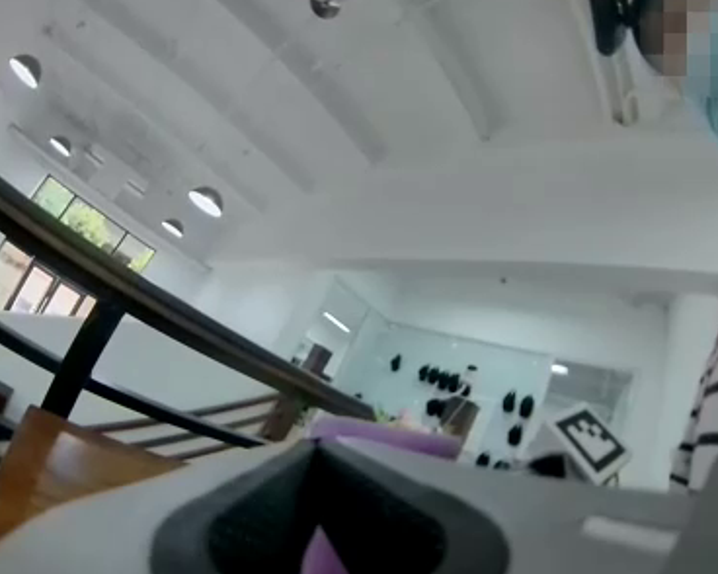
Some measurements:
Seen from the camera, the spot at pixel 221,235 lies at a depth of 5.44 metres.
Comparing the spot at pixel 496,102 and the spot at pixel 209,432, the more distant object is the spot at pixel 496,102.
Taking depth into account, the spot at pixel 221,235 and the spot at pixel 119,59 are 3.61 metres apart.
